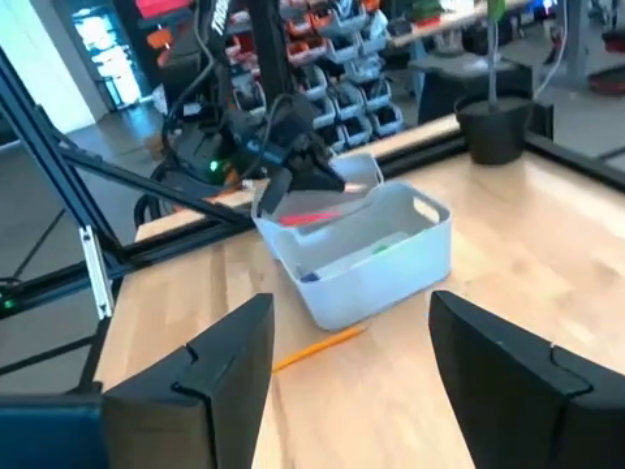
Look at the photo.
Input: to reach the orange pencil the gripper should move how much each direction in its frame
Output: To get to the orange pencil: 1.6 in to the right, 8.1 in down and 12.1 in forward.
